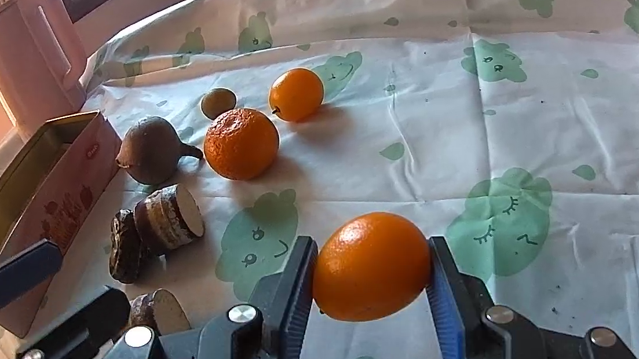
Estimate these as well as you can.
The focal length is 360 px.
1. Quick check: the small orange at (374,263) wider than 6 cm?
No.
